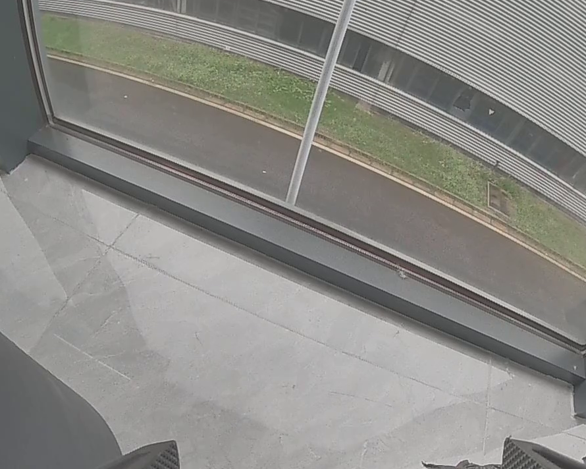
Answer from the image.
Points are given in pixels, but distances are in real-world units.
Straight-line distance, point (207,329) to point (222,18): 0.491 m.
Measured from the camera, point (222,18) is 0.473 m away.
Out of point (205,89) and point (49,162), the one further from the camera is point (49,162).
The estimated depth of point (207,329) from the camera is 0.559 m.
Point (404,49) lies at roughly 0.413 m from the camera.
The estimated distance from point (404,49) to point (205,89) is 0.332 m.
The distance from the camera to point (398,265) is 0.659 m.
